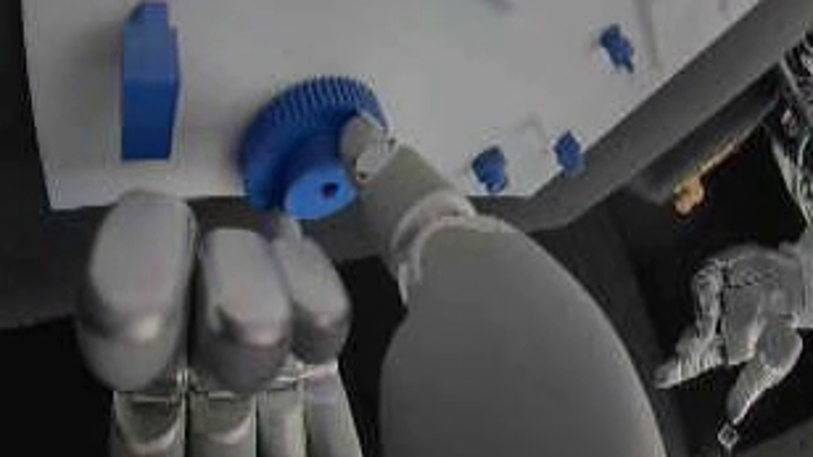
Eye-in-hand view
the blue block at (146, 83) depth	6 cm
